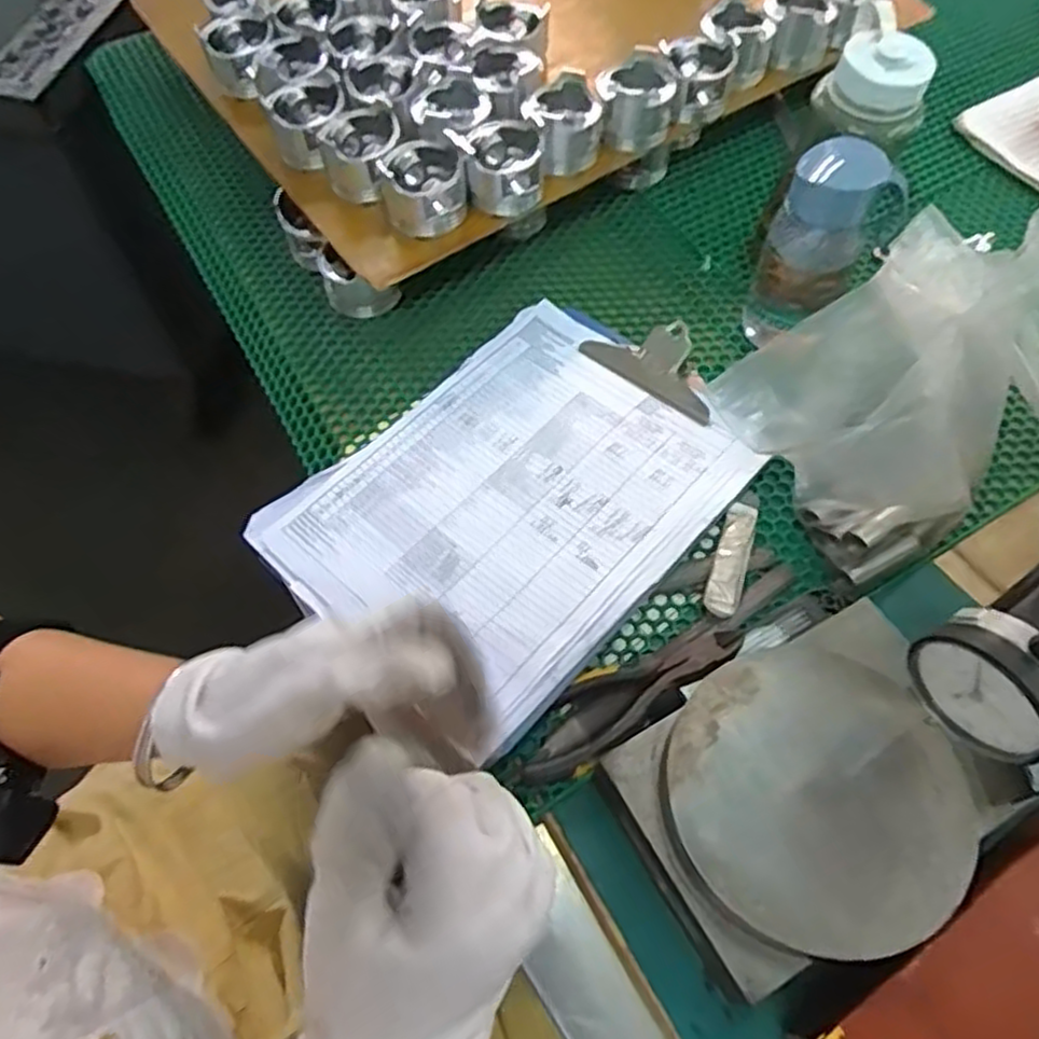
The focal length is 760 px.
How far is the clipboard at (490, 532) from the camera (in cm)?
53.4
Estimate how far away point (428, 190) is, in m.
0.573
